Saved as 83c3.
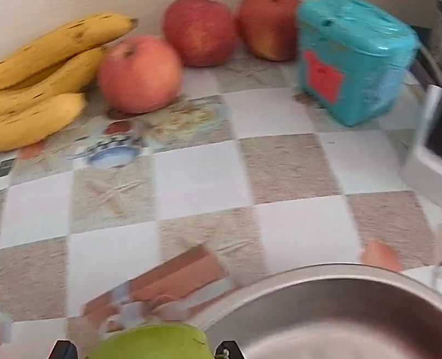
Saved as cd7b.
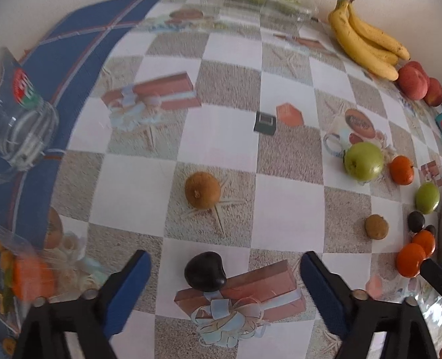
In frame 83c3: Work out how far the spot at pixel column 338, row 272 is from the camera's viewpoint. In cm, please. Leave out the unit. 16.6
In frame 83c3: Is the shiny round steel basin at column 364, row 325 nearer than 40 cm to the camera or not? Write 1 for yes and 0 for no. 1
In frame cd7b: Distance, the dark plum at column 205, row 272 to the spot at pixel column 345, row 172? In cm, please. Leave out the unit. 16.4
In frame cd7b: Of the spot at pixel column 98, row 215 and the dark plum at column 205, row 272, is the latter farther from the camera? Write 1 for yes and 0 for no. 0
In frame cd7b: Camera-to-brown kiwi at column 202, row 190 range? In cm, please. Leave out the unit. 13.6
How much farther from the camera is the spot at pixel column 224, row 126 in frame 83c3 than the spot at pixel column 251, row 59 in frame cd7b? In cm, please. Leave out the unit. 6.8
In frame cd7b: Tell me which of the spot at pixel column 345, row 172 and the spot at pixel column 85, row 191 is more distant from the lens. spot at pixel column 345, row 172
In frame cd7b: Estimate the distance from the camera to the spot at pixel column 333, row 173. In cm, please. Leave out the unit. 17.8
